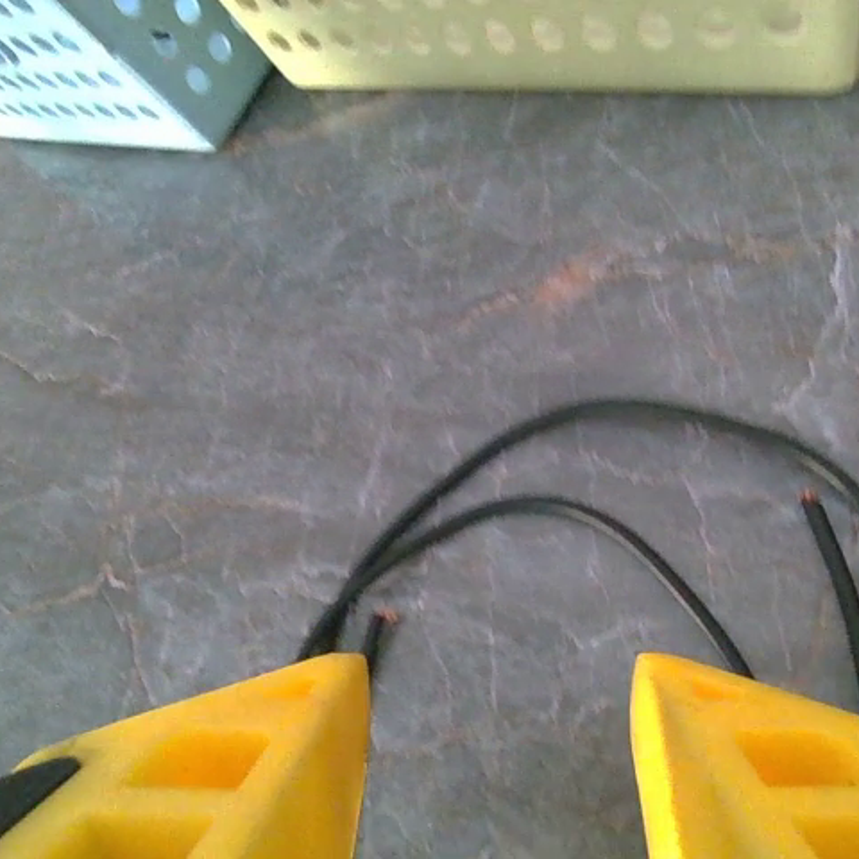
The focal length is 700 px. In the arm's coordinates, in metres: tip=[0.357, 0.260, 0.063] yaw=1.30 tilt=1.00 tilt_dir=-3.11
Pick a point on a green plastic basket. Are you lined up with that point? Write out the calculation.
Green plastic basket: pixel (697, 45)
Spot straight below the gripper: (601, 714)
Gap right in the picture ≈ 0.040 m
Gap up in the picture ≈ 0.141 m
Picture right, in the arm's axes = (cos(yaw), sin(yaw)) = (cos(1.30), sin(1.30)) = (0.267, 0.964)
Picture up, in the arm's axes = (-sin(yaw), cos(yaw)) = (-0.964, 0.267)
Move = gap right × picture right + gap up × picture up = 0.040 × (0.267, 0.964) + 0.141 × (-0.964, 0.267) = (-0.125, 0.076) m
Goal = tip + move = (0.357, 0.260) + (-0.125, 0.076) = (0.232, 0.336) m
Distance to move = √((-0.125)² + 0.076²) = 0.146 m
Lined up (within 0.02 m)? 0.146 ≥ 0.02, so no
